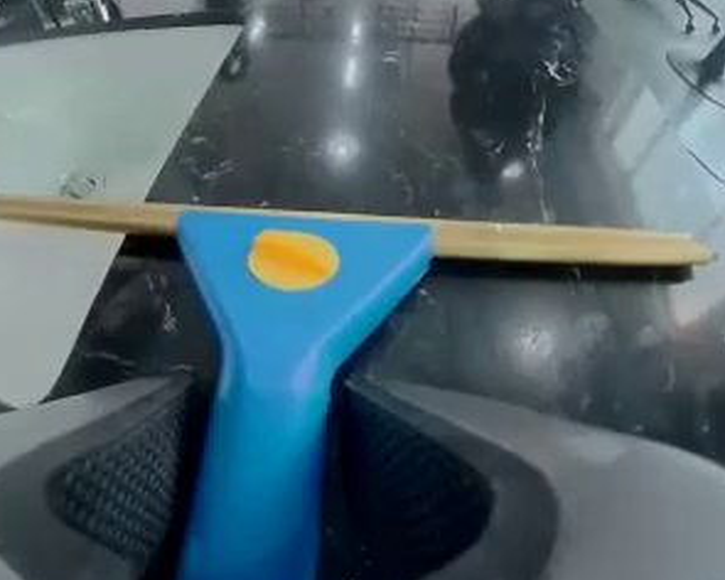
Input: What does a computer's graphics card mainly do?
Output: It processes and produces the images shown on the screen.
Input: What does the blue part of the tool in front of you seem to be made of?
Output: Probably plastic
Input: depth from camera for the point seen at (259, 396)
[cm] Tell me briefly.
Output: Close to 10.4 cm.
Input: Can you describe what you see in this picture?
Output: A blue squeegee-like tool with an orange-yellow spot and a long tan crossbar is held between gripper jaws over a shiny dark surface, with a white basin-like area at the left.
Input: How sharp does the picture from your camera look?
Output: It looks rather soft and slightly blurry, with little fine detail.
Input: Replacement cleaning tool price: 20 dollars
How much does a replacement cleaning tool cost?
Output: 20 dollars
